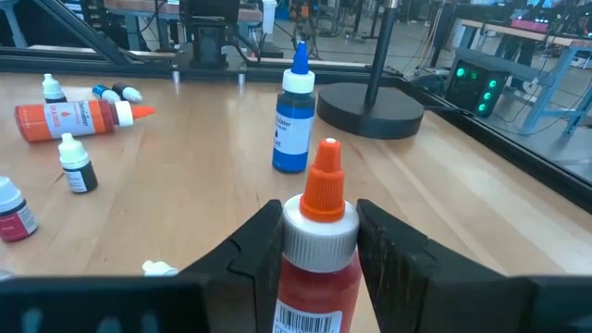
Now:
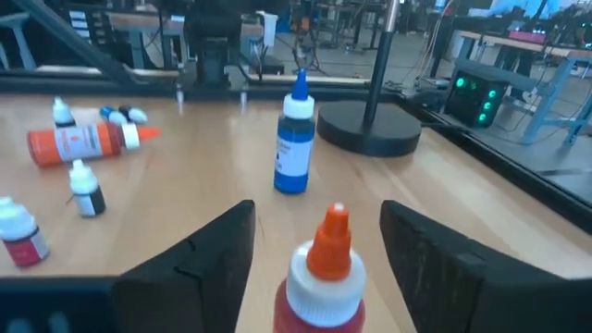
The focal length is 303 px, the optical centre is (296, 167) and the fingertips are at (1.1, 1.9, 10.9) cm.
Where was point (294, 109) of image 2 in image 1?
[294, 83]
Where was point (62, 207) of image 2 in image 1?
[51, 182]
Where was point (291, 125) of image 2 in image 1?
[291, 100]
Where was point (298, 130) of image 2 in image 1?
[298, 106]
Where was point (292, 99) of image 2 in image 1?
[292, 73]
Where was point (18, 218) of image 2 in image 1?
[3, 192]
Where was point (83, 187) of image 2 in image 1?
[73, 162]
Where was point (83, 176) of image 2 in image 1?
[73, 151]
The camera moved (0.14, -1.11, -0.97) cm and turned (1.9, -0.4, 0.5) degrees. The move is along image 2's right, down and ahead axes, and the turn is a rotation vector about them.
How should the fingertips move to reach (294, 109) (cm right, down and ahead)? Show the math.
Same point in image 1: (294, 83)
Lens distortion: small
Corrected for the turn = (294, 83) rotated by (-1.9, 0.4, -0.5) degrees = (295, 94)
Shift in y = 94 - 109 = -15 px
Pixels from centre = 94 - 167 = -73 px
Depth = (focal length * move down - pixels from centre * move ahead) / shift = (303 * (-1.11) - (-73) * (-0.97)) / (-15) = (-336.33 - 70.81) / (-15) = -407.14 / (-15) = 27.1 cm
Right of the camera = (x - centre x) * depth / focal length = (294 - 296) * 27.1 / 303 = -0.2 cm
Down from the camera = (y - centre y) * depth / focal length = (109 - 167) * 27.1 / 303 = -5.2 cm
From the fingertips = (right, down, depth) - fingertips = (-0.2, -5.2, 27.1) - (1.1, 1.9, 10.9) = (-1.3, -7.1, 16.2) cm
Would the fingertips close on that exact spot? no
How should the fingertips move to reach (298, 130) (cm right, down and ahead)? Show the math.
Same point in image 1: (298, 106)
Lens distortion: small
Corrected for the turn = (298, 106) rotated by (-1.9, 0.4, -0.5) degrees = (300, 116)
Shift in y = 116 - 130 = -14 px
Pixels from centre = 116 - 167 = -51 px
Depth = (focal length * move down - pixels from centre * move ahead) / shift = (303 * (-1.11) - (-51) * (-0.97)) / (-14) = (-336.33 - 49.47) / (-14) = -385.8 / (-14) = 27.6 cm
Right of the camera = (x - centre x) * depth / focal length = (298 - 296) * 27.6 / 303 = 0.2 cm
Down from the camera = (y - centre y) * depth / focal length = (130 - 167) * 27.6 / 303 = -3.4 cm
From the fingertips = (right, down, depth) - fingertips = (0.2, -3.4, 27.6) - (1.1, 1.9, 10.9) = (-0.9, -5.3, 16.7) cm
Would the fingertips close on that exact spot? no
